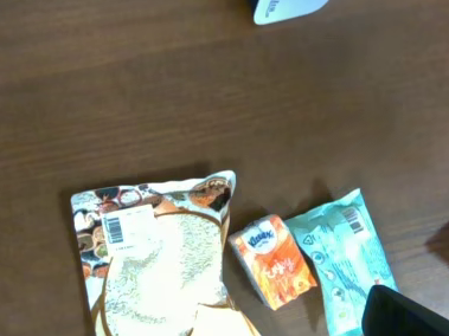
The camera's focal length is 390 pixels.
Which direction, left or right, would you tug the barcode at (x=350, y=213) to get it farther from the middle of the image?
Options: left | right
right

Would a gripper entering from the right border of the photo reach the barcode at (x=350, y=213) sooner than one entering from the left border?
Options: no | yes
yes

